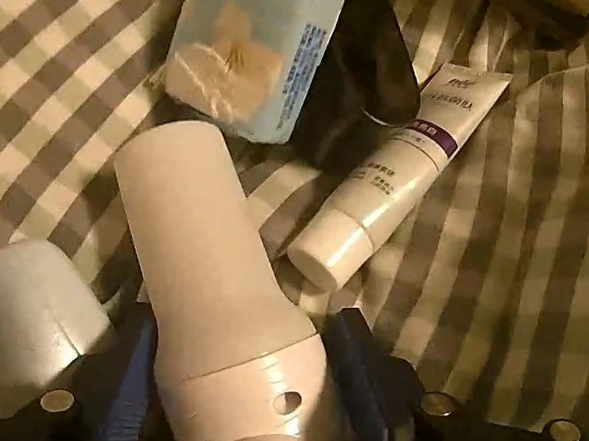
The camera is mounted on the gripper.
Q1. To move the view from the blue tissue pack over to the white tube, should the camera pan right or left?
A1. right

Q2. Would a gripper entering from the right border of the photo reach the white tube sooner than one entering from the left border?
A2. yes

